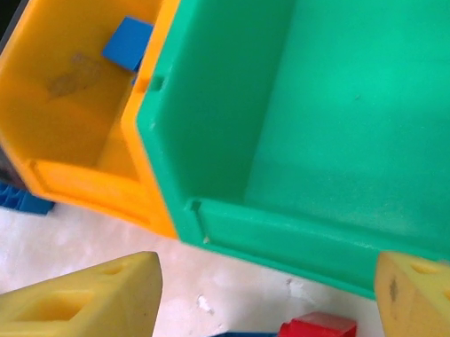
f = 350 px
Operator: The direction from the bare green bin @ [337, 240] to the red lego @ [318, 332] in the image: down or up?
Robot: down
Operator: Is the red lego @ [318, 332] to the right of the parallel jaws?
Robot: yes
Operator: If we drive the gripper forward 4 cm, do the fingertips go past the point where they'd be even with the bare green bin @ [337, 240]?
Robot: yes
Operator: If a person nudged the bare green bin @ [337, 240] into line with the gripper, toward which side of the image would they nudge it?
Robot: left
